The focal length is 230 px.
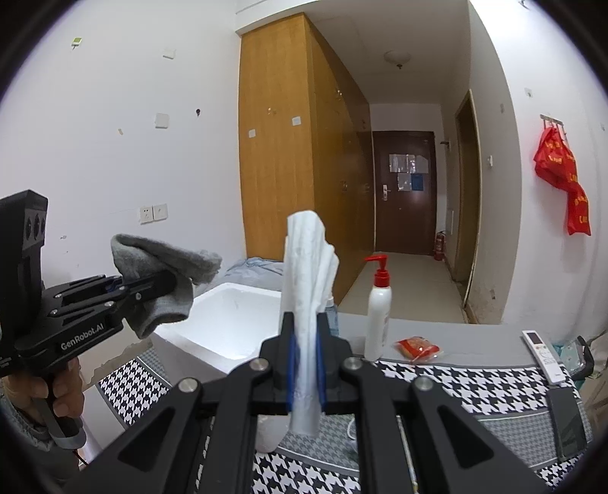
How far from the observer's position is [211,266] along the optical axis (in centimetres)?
17.7

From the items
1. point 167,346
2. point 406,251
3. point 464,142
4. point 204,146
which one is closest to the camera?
point 167,346

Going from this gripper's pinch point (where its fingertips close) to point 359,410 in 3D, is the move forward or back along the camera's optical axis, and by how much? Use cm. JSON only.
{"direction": "back", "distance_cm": 6.8}

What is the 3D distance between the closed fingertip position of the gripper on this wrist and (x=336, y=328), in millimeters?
370

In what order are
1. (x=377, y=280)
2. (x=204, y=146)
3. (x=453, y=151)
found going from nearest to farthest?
(x=377, y=280) < (x=204, y=146) < (x=453, y=151)

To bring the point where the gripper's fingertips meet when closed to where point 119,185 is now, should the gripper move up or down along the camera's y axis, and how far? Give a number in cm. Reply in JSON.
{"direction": "up", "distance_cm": 39.4}

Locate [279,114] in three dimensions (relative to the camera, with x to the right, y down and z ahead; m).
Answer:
(-0.168, -0.991, 1.373)

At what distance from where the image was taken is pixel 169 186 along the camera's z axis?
3.638ft

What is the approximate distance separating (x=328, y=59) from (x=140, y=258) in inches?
89.24

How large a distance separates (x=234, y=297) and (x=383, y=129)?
390.2 cm

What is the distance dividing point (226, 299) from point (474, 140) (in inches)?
111.83

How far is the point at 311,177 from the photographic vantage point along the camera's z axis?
1.423 meters

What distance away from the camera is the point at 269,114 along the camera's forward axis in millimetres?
1402

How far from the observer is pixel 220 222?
152.7cm

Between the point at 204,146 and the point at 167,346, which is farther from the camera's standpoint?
the point at 204,146

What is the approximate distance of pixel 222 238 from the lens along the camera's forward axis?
156.3 centimetres

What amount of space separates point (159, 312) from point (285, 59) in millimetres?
1823

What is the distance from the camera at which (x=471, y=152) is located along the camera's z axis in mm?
1910

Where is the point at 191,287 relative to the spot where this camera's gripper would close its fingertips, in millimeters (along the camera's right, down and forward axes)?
(-98, -12, 54)

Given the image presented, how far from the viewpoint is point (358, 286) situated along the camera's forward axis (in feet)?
8.497

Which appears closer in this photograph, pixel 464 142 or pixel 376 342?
pixel 376 342

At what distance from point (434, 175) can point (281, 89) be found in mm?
2888

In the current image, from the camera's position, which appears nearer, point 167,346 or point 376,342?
point 167,346

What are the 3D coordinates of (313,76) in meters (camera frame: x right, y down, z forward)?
(0.063, -1.287, 1.277)

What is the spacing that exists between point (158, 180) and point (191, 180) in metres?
0.235

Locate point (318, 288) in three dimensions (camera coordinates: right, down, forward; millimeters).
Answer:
(7, 15, 117)

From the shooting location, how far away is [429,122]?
289.4 centimetres
